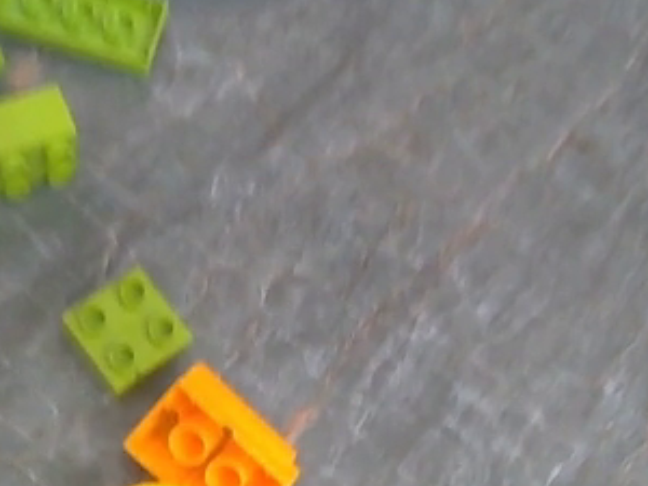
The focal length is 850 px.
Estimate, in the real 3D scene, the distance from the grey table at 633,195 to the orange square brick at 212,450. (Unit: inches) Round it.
9

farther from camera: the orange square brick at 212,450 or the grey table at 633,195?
grey table

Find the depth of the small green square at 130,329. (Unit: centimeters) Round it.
28

